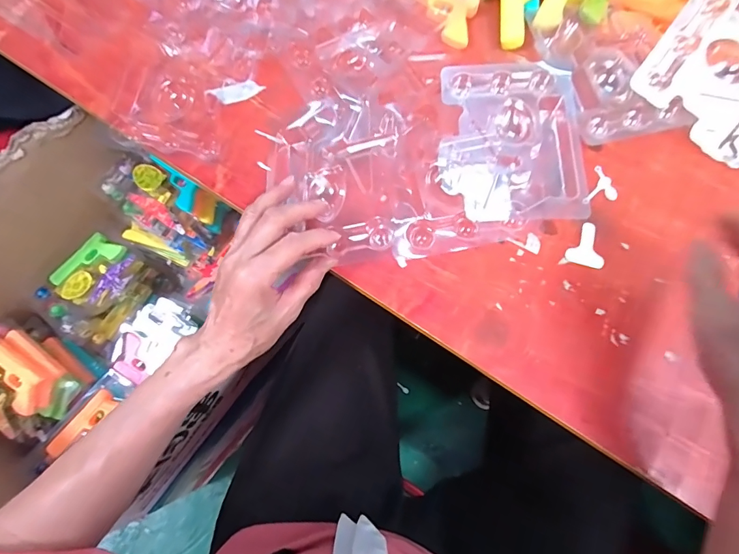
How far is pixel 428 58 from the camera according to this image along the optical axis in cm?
44.1

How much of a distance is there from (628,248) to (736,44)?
0.742 ft

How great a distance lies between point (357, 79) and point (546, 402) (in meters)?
0.364

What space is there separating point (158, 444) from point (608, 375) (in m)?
0.385

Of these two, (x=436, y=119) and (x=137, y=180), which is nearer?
(x=436, y=119)

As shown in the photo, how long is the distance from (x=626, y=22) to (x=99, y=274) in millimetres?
823

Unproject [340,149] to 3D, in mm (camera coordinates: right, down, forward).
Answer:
(-27, -118, 376)

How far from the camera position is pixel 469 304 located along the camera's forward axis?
0.371 m

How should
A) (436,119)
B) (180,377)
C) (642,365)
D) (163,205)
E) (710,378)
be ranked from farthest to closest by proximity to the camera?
1. (163,205)
2. (436,119)
3. (642,365)
4. (180,377)
5. (710,378)

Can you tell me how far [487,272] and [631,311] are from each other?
13.4 centimetres

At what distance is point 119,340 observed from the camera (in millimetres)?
630

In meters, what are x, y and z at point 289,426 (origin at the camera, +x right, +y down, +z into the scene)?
(-0.088, 0.166, 0.448)

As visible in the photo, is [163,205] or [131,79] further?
[163,205]

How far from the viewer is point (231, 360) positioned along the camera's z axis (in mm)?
322

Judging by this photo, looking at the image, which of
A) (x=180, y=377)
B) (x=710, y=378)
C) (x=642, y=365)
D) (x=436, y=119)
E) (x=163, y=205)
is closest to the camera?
(x=710, y=378)

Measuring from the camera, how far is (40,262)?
66.5cm

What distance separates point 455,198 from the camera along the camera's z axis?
38.6cm

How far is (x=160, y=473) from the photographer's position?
0.610 metres

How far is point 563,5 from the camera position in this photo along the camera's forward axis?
45.0 cm

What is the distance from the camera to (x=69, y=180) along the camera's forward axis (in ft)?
2.068

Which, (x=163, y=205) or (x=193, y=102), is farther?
(x=163, y=205)

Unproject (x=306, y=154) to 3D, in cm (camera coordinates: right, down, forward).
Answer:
(-6.3, -12.2, 40.5)

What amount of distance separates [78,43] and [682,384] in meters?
0.723
